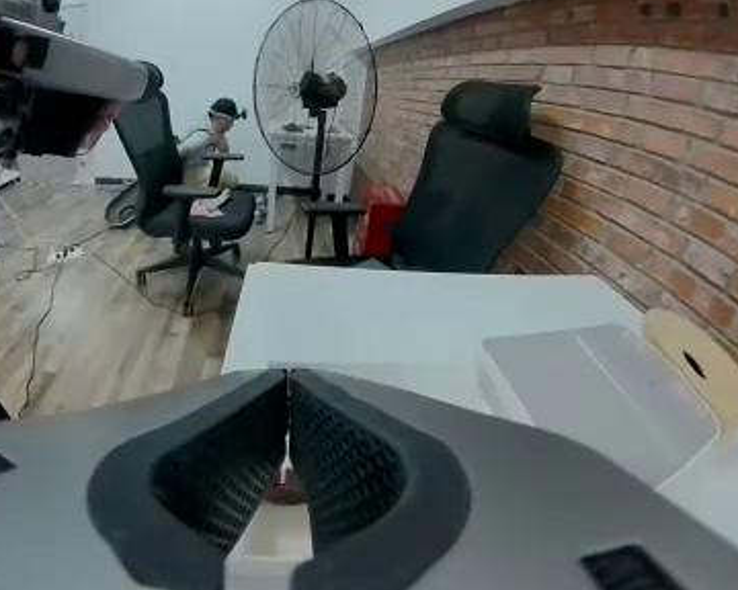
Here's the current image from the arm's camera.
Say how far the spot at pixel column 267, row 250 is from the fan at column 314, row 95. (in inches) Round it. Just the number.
44
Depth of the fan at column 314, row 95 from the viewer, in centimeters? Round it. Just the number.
114
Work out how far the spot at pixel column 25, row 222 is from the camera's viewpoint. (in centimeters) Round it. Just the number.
147
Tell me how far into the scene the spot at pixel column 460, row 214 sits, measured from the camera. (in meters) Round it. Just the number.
0.96
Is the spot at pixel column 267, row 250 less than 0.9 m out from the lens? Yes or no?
no
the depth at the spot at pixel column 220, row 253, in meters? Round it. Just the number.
1.65
